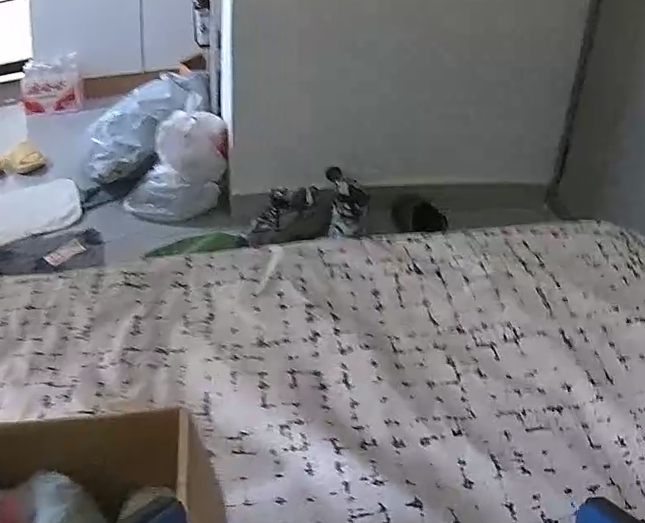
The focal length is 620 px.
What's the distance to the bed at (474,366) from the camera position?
approximately 48.6 centimetres
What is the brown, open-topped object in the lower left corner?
A cardboard box
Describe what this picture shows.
A room with a large pale, dark-patterned fabric surface in front, an open box at the lower left, and shoes and stuffed plastic bags on the floor behind.
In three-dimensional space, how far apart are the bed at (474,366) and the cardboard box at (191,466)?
approximately 28.2 centimetres
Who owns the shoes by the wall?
Can't tell from the photo
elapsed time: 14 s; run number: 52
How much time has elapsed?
14 s
